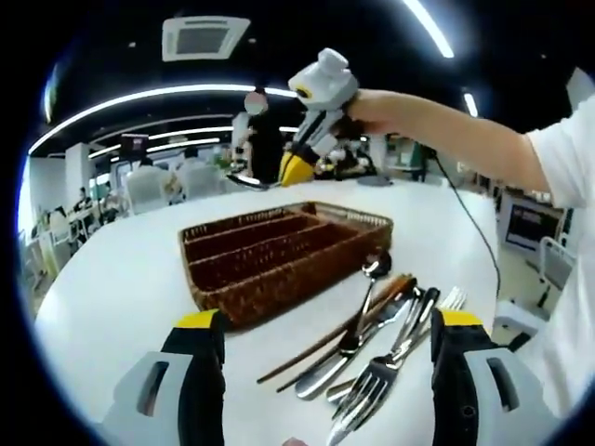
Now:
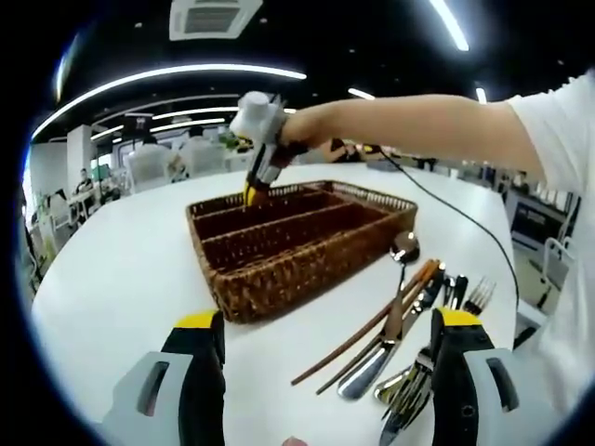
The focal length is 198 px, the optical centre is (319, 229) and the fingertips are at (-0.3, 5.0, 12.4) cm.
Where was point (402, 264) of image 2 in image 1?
[372, 279]
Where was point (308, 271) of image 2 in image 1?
[278, 288]
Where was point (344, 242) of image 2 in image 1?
[311, 261]
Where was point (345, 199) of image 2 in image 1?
[322, 220]
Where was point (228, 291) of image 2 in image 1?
[207, 305]
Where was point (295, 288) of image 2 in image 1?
[266, 303]
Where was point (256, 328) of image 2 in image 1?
[230, 337]
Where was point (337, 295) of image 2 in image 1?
[304, 310]
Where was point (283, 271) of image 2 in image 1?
[255, 289]
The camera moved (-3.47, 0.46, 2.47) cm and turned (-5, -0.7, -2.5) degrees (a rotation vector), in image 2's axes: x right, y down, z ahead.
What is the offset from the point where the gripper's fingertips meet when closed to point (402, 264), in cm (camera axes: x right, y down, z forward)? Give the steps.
Same point in image 1: (372, 279)
Lens distortion: too large to triangulate
Depth by eye ≈ 23.8 cm
Right of the camera ≈ 10.8 cm
Down from the camera ≈ 4.6 cm
From the fingertips = (right, down, depth) - fingertips = (10.8, 4.6, 23.8) - (-0.3, 5.0, 12.4) = (11.1, -0.4, 11.4) cm
If I closed now, would that point be between the fingertips? no
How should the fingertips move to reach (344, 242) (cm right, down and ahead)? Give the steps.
Same point in image 1: (311, 261)
Lens distortion: small
Corrected for the turn = (311, 261) rotated by (5, 0.7, 2.5) degrees = (312, 243)
Disparity in x = 312 - 344 = -32 px
Pixels from centre = 312 - 319 = -7 px
Depth = (focal length * move right - pixels from centre * move ahead) / disparity = (198 * (-3.47) - (-7) * 2.47) / (-32) = (-687.06 - (-17.29)) / (-32) = -669.77 / (-32) = 20.9 cm
Right of the camera = (x - centre x) * depth / focal length = (344 - 319) * 20.9 / 198 = 2.6 cm
Down from the camera = (y - centre y) * depth / focal length = (242 - 229) * 20.9 / 198 = 1.4 cm
From the fingertips = (right, down, depth) - fingertips = (2.6, 1.4, 20.9) - (-0.3, 5.0, 12.4) = (2.9, -3.6, 8.5) cm
If I closed now, would that point be between the fingertips? no
